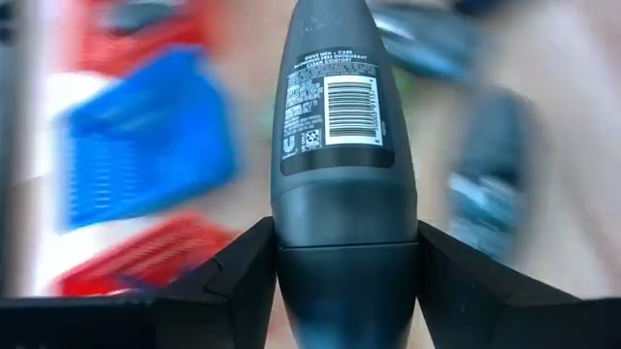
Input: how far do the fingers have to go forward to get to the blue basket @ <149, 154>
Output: 18.6 cm
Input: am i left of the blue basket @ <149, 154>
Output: no
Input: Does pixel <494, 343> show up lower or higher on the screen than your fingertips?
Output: lower
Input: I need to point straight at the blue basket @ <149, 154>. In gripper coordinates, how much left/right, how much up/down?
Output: left: 16.4 cm / down: 2.4 cm
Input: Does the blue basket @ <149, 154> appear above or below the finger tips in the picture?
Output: above
